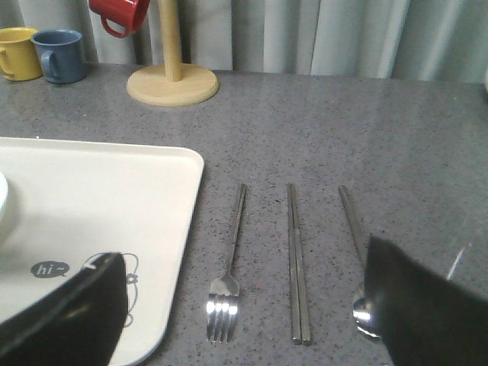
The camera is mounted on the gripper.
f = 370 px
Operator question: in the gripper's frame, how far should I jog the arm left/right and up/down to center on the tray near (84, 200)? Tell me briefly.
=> It's 17.0 cm left and 9.4 cm down.
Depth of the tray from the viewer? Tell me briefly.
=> It's about 39.6 cm away.
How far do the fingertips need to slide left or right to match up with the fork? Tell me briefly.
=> 1.8 cm left, approximately.
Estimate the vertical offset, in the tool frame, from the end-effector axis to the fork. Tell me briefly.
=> Target offset 12.8 cm down.
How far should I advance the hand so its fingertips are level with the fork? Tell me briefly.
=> Approx. 16.2 cm.
